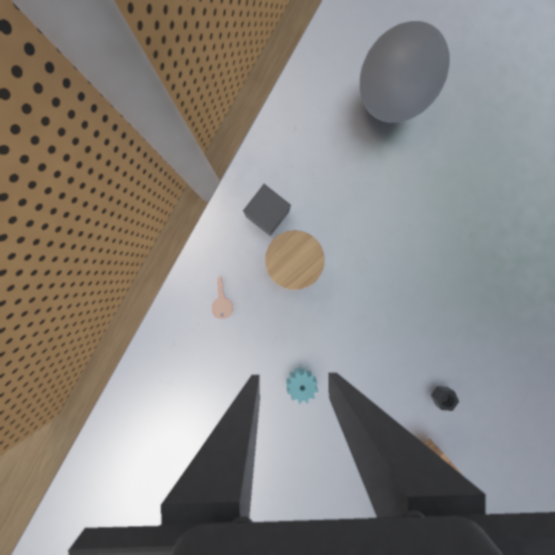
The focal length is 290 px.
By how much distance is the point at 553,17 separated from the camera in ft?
0.893

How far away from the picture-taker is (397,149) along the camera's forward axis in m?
0.272

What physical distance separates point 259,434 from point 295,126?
296 mm

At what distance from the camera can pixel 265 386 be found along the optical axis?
274 mm

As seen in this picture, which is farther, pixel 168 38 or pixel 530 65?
pixel 168 38

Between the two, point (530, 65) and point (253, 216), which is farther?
point (530, 65)

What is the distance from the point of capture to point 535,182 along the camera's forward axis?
0.274 metres

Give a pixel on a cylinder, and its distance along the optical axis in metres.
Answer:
(294, 260), 0.221 metres

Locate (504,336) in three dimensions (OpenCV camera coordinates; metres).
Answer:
(0.220, 0.057, 0.276)

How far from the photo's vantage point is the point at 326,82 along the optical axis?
0.270m

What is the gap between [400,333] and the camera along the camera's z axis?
0.902 feet

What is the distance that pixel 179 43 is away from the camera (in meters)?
0.639

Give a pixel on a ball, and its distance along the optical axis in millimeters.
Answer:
[404, 71], 209 millimeters

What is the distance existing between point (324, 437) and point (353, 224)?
0.679 feet

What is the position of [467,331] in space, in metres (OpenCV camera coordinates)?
(0.183, 0.052, 0.276)

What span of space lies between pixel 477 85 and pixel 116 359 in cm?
120.7

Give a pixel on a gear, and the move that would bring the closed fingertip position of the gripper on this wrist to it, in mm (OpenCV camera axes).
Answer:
(301,386), offset (14, 46, 119)

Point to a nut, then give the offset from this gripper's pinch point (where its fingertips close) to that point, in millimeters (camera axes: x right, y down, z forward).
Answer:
(449,402), offset (155, 61, 119)

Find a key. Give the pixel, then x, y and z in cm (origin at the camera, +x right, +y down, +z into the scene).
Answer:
(221, 302), at (-5.3, 2.4, 26.8)

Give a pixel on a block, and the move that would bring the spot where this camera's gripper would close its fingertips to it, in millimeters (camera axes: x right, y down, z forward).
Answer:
[267,209], offset (-18, -115, 89)

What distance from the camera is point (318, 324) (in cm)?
27.4

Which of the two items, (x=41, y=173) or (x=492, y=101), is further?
(x=41, y=173)

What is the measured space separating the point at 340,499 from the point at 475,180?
334mm
